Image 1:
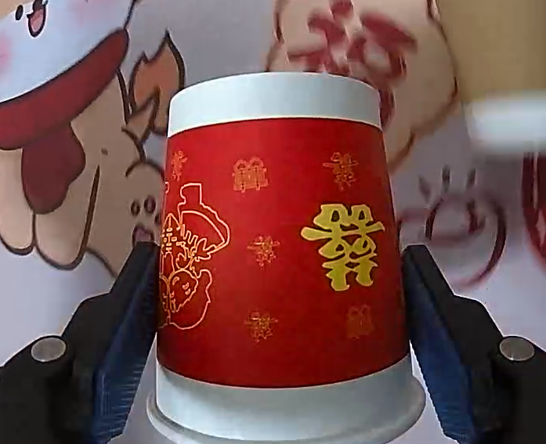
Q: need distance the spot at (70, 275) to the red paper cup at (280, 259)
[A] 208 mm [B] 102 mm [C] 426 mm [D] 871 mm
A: [A] 208 mm
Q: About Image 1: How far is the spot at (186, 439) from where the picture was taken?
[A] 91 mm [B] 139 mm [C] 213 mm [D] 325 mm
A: [A] 91 mm
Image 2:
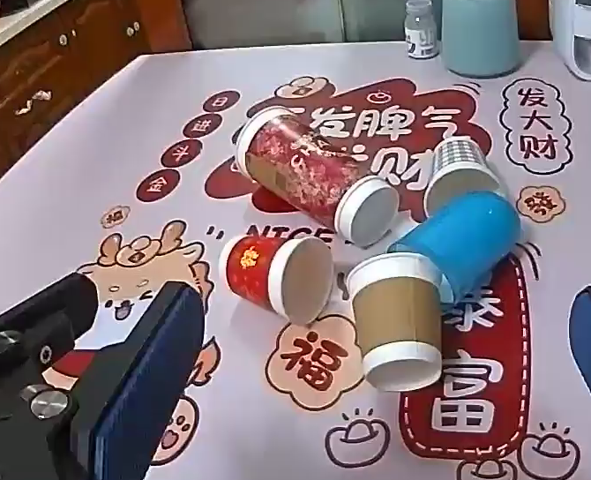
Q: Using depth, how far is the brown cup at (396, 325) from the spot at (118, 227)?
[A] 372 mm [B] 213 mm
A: [A] 372 mm
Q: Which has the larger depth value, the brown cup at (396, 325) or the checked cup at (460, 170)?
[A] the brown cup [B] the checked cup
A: [B] the checked cup
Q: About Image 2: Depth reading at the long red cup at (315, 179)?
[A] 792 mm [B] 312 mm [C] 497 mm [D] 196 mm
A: [C] 497 mm
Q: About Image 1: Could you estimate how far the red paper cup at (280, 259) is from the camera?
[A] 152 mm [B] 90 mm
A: [B] 90 mm
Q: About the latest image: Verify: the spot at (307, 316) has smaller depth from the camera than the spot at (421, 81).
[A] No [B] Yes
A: [B] Yes
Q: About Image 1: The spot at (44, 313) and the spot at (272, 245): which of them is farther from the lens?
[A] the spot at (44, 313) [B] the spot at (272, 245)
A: [A] the spot at (44, 313)
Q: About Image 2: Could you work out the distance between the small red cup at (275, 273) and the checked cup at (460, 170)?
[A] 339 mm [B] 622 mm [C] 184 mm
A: [C] 184 mm
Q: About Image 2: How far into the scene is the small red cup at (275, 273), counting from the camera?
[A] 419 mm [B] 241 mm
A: [A] 419 mm
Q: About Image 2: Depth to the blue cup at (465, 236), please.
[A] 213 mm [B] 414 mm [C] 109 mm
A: [B] 414 mm
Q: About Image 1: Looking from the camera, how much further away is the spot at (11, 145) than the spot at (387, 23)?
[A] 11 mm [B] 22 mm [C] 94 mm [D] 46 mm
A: [C] 94 mm
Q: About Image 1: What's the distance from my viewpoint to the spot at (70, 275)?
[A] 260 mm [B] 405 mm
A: [A] 260 mm
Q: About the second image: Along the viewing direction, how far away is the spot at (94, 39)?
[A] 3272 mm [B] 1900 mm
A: [B] 1900 mm
